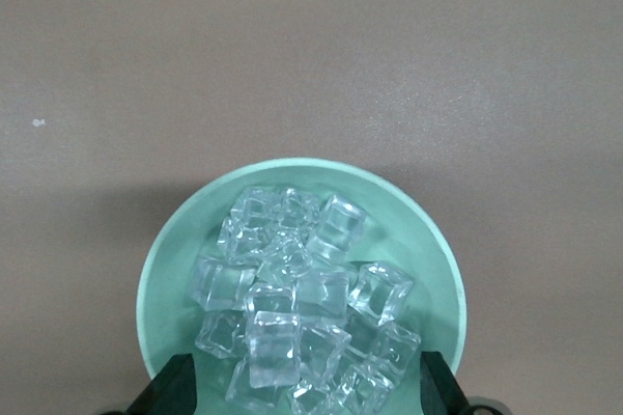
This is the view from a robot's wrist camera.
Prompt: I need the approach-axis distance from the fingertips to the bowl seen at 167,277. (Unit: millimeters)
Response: 15

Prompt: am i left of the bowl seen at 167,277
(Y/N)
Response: N

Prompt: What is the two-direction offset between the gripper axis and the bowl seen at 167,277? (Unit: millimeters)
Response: 62 to the left and 32 up

